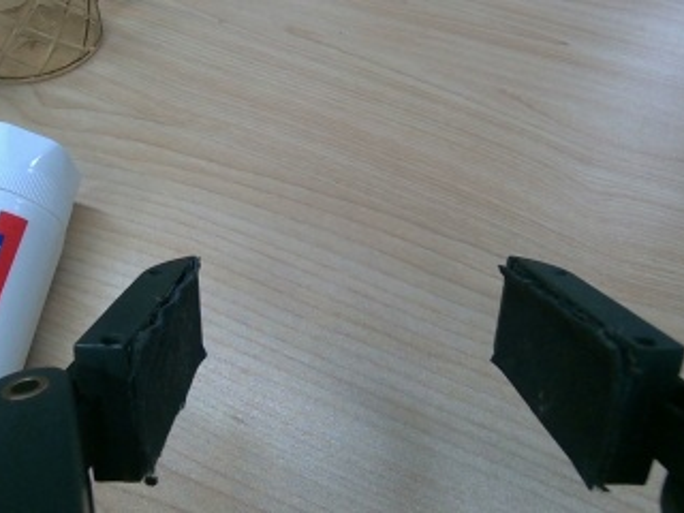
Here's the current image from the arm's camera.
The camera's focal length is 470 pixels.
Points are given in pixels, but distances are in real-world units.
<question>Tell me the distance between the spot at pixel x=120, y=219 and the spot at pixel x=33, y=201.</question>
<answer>That's roughly 37 mm.</answer>
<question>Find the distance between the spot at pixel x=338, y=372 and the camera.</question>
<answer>Roughly 148 mm from the viewpoint.</answer>
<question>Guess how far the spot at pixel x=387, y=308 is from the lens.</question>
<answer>About 161 mm from the camera.</answer>
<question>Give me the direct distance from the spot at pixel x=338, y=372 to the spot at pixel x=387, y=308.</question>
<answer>29 mm</answer>
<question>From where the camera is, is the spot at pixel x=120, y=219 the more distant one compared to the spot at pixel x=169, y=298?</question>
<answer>yes</answer>
